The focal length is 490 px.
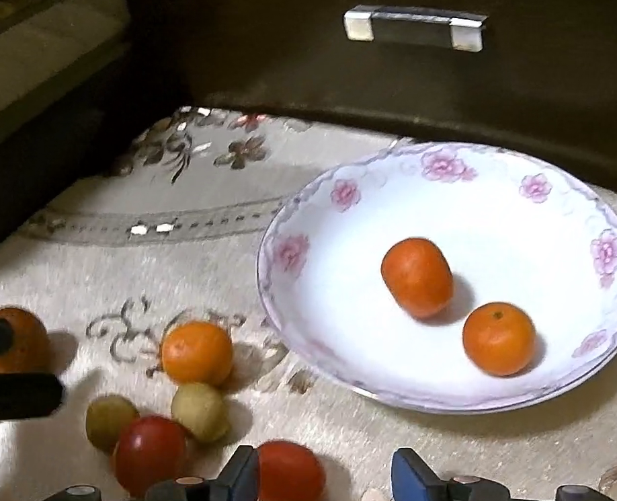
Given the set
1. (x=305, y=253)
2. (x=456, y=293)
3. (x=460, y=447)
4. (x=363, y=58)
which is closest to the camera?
(x=460, y=447)

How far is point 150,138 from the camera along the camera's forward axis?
0.429m

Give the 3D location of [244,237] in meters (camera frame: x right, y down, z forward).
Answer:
(-0.039, -0.009, 0.302)

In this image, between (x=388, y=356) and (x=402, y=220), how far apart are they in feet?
0.310

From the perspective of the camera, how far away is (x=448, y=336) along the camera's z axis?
214 mm

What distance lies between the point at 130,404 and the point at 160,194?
19.1 cm

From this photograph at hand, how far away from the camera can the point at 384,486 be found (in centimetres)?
17.2

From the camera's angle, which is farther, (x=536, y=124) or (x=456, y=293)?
(x=536, y=124)

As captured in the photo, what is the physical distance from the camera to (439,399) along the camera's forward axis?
0.557 ft

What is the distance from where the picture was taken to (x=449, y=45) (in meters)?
0.278

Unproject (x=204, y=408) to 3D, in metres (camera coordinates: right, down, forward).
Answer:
(-0.042, 0.062, 0.190)

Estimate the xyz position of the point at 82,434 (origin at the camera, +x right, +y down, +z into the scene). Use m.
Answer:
(-0.110, 0.083, 0.209)

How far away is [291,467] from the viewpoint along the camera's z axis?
0.162 metres

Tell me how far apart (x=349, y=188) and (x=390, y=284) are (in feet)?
0.276

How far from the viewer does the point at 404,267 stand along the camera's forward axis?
211 mm

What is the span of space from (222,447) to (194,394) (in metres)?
0.026

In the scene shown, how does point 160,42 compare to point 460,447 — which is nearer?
point 460,447

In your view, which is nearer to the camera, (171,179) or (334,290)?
(334,290)

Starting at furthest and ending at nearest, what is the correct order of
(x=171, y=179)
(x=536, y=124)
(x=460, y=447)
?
(x=171, y=179) → (x=536, y=124) → (x=460, y=447)

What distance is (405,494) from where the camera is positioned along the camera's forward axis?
10.5cm

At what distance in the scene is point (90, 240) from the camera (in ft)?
1.076

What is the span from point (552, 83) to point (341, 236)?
0.164 meters

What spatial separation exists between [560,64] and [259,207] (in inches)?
8.27
